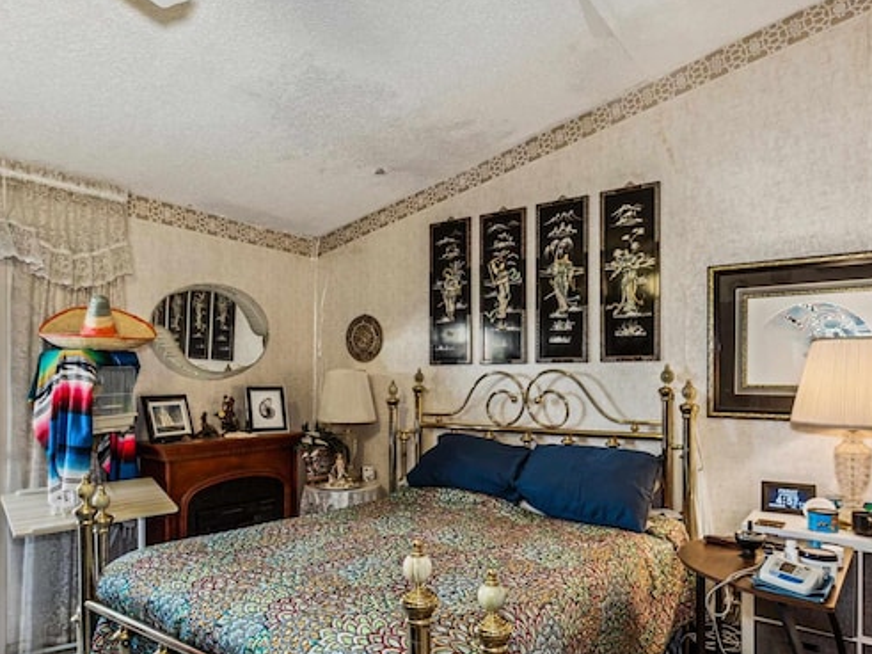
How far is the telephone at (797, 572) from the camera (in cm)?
196.5
